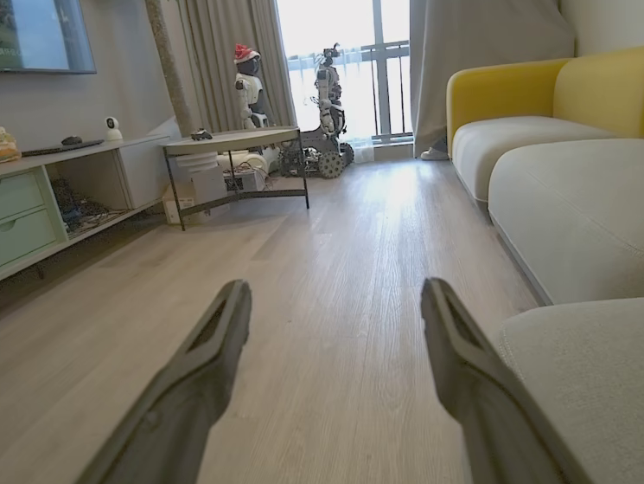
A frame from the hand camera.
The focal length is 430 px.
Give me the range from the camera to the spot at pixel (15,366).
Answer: 1.21 m
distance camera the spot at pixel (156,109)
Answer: 2.90 m
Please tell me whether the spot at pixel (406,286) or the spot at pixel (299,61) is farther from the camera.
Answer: The spot at pixel (299,61)
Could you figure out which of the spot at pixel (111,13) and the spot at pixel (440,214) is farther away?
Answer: The spot at pixel (111,13)
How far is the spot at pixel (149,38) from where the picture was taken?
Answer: 2.86 m
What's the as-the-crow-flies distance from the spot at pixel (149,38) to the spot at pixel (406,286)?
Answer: 2.58 m
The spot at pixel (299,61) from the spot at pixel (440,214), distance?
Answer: 2.18 m
